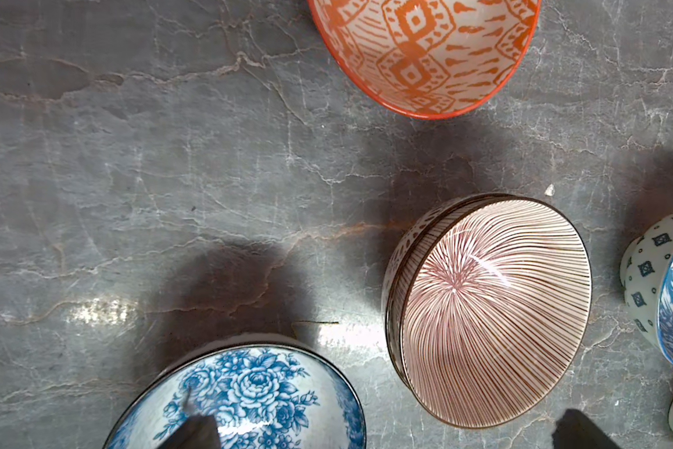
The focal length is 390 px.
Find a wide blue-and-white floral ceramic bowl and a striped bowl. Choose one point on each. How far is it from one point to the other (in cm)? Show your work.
Wide blue-and-white floral ceramic bowl: pixel (278, 396), depth ≈ 22.6 cm
Striped bowl: pixel (487, 278), depth ≈ 24.3 cm
Offset across the image ≈ 13.9 cm
Depth offset = 24.3 - 22.6 = 1.7 cm
Straight-line distance = √(offset across the image² + depth offset²) = √(13.9² + 1.7²) = 14.0 cm
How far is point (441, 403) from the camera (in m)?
0.20
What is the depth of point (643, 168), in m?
0.32
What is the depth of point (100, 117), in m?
0.18
